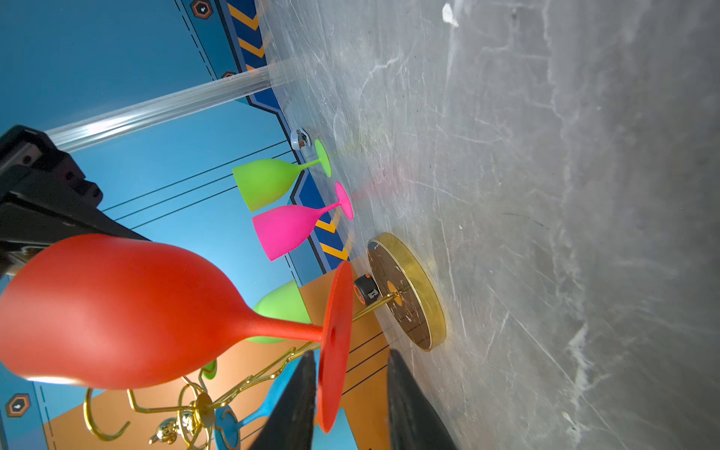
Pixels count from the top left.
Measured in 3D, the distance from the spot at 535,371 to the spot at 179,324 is 23 centimeters.
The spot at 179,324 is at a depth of 12 centimeters.
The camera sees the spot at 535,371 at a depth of 18 centimeters.
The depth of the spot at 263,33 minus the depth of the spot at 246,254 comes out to -13 centimeters.
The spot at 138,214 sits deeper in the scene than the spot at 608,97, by 58 centimeters.
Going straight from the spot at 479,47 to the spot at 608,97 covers 6 centimeters.
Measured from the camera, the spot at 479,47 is 13 centimeters away.
